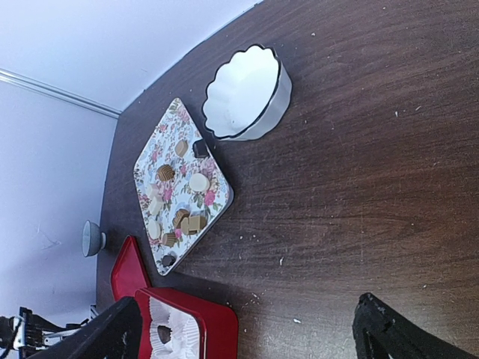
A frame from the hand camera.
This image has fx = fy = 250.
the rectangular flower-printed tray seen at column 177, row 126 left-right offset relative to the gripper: 14 cm to the left
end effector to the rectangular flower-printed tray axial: 43 cm
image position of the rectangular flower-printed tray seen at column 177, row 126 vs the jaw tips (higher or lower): higher
